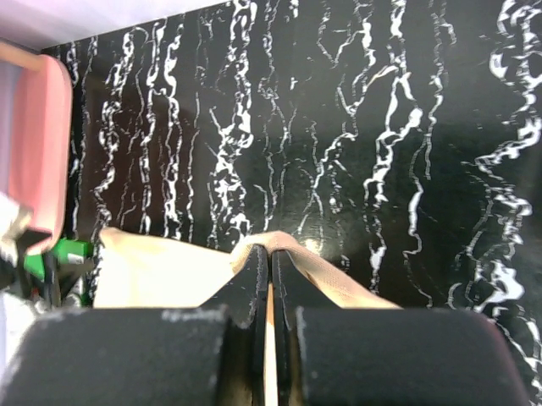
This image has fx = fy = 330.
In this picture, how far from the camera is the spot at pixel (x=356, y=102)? Its depth is about 0.393 m.
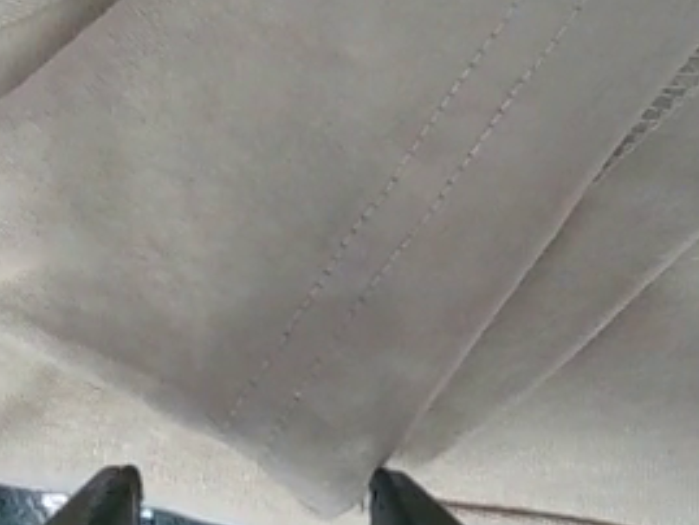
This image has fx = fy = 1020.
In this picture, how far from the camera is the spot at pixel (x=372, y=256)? Its depth is about 0.150 m.
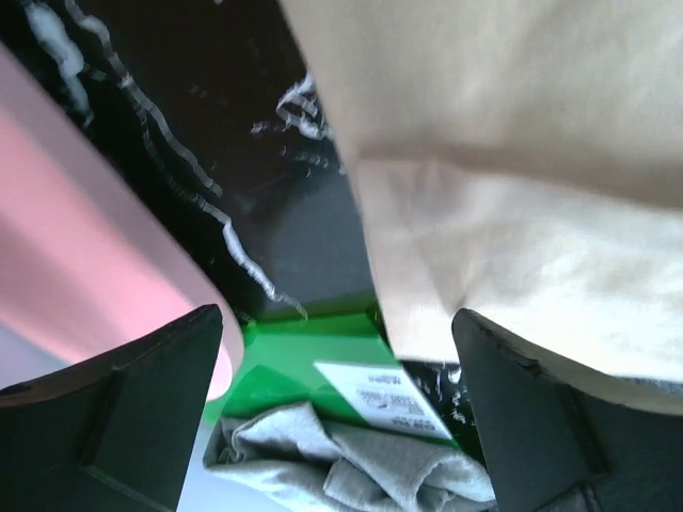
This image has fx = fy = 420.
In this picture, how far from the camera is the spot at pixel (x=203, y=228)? Its depth is about 0.179 m.
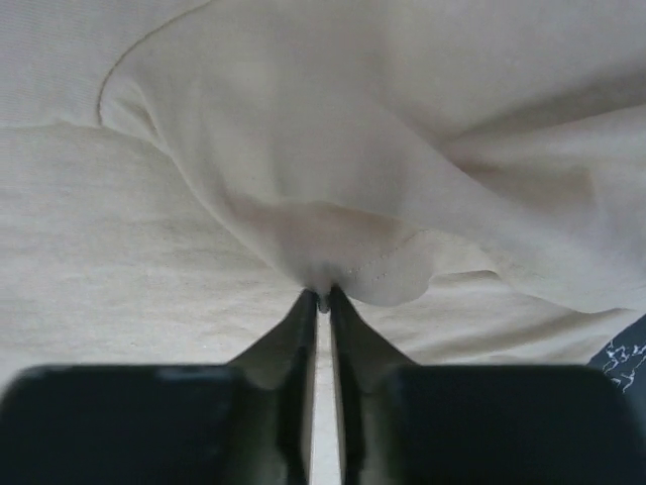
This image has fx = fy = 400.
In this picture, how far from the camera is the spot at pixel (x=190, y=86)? Its depth is about 0.106 m.
